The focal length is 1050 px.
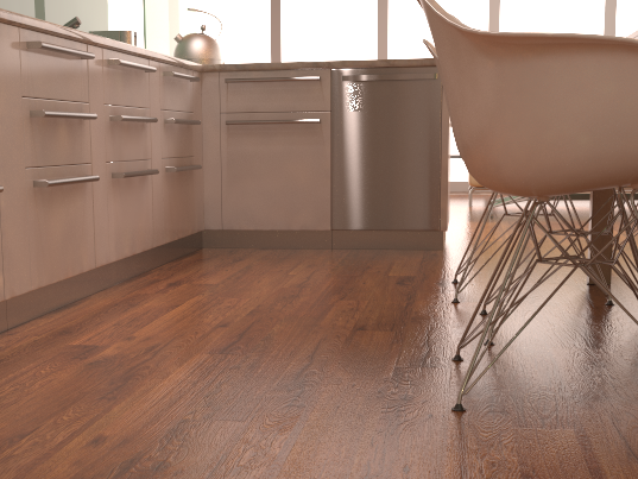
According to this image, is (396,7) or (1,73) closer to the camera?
(1,73)

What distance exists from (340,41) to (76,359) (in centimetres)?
794

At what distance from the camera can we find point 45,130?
3220 mm

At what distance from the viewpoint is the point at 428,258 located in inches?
186

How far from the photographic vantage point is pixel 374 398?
7.10 feet

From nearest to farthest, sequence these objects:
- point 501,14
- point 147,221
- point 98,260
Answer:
point 98,260, point 147,221, point 501,14

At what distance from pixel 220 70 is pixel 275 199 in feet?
2.21

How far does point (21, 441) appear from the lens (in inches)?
72.4

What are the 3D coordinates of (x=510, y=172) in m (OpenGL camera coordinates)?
(0.37, 0.13, -2.09)

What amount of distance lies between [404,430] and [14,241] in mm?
1521

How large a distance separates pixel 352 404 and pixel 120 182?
2.07 meters

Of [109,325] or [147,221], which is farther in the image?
[147,221]

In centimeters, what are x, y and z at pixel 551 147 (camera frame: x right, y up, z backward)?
(44, 17, -202)

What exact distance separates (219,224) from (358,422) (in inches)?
131

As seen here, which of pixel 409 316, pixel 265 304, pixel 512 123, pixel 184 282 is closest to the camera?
pixel 512 123

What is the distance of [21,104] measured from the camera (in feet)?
9.99

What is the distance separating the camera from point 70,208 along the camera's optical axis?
3.42 metres

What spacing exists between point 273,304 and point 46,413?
4.72ft

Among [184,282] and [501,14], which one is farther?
[501,14]

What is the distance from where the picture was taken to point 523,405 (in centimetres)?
211

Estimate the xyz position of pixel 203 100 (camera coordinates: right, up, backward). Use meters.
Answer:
(-0.57, 0.68, -5.18)

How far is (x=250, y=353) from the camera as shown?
2625 millimetres

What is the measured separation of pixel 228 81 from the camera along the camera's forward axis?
16.7ft
